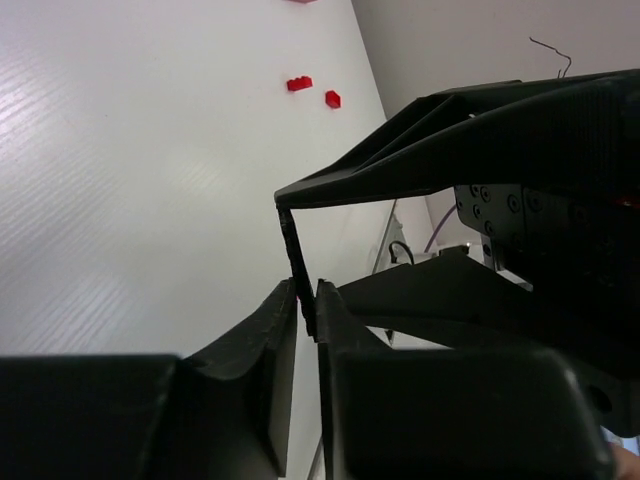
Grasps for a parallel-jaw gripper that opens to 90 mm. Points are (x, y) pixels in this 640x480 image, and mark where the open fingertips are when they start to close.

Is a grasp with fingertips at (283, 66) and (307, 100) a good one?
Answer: Yes

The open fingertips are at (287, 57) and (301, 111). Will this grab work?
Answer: Yes

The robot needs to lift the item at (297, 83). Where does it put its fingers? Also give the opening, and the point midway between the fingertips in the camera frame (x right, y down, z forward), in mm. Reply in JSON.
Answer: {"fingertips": [[291, 69], [299, 99]], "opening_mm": 34, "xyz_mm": [-32, -176, 443]}

